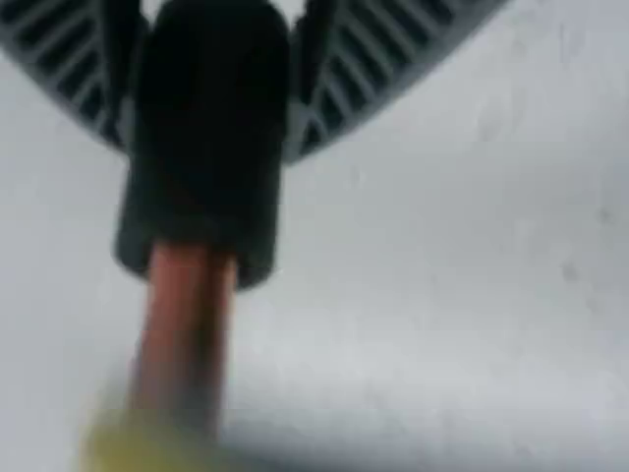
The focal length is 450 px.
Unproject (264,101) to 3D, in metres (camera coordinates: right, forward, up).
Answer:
(-0.010, 0.100, 0.029)

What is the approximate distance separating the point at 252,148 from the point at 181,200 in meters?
0.019

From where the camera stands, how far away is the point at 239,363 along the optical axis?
22.9cm

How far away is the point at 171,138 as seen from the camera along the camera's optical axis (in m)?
0.094

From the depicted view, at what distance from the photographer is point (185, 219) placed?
0.090 meters

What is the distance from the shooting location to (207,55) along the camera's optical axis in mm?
97

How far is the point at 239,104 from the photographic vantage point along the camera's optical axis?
9.7 centimetres

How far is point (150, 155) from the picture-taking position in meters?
0.094

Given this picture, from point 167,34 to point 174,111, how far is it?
0.019 metres

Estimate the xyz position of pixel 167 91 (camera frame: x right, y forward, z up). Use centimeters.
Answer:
(-3.0, 9.6, 2.9)

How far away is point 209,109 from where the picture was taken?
0.095 m

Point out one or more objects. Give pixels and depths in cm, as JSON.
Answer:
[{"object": "black cylindrical sleeve", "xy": [207, 138], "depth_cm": 9.4}]

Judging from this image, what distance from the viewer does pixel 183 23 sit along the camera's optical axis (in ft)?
0.329
